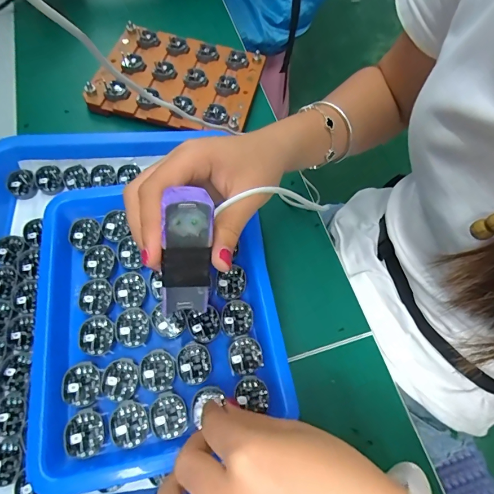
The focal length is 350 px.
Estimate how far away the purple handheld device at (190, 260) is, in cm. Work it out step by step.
Edge pixels: (187, 186), (187, 310)
True size ~ 7.0 cm
Size in pixels = 310 - 186 = 124 px
Depth = focal length * true size / size in pixels = 350 * 7.0 / 124 = 19.8 cm
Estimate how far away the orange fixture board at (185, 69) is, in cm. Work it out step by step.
Edge pixels: (94, 73), (250, 110)
True size ~ 19.4 cm
Size in pixels = sqrt((250 - 94)**2 + (110 - 73)**2) = 160 px
Depth = focal length * true size / size in pixels = 350 * 19.4 / 160 = 42.4 cm
